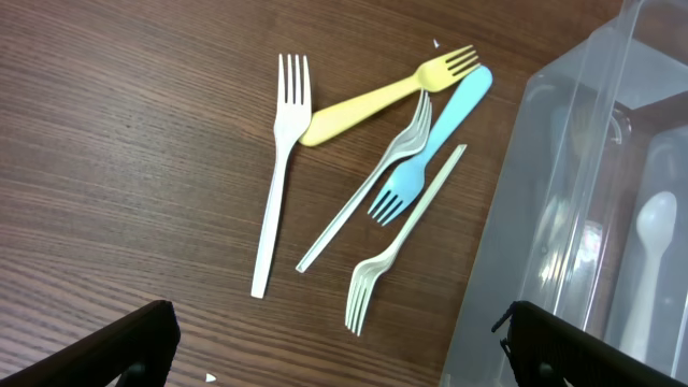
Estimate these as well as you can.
Of the surface at column 470, row 182 and the surface at column 635, row 366, the one in front from the camera's view is the surface at column 635, row 366.
In this image, the depth of the surface at column 345, row 286 is roughly 25 centimeters.
The distance from the camera to the surface at column 51, row 204 comes out to 22 centimeters.
